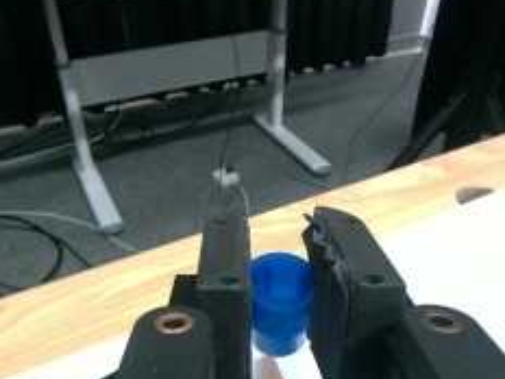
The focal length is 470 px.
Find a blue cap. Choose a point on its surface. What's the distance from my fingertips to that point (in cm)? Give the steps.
Where the fingertips would meet: at (275, 265), depth ≈ 11.4 cm
Blue cap: at (281, 273), depth ≈ 9.4 cm
Ahead = object depth - fingertip depth = 9.4 - 11.4 = -2.0 cm
Right of the fingertips ≈ 0.0 cm
Down from the fingertips ≈ 0.0 cm
Straight-line distance = √(ahead² + right² + down²) = √((-2.0)² + 0.0² + 0.0²) = 2.0 cm
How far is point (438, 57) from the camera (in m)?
1.385
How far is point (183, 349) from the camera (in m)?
0.064
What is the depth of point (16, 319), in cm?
34.4
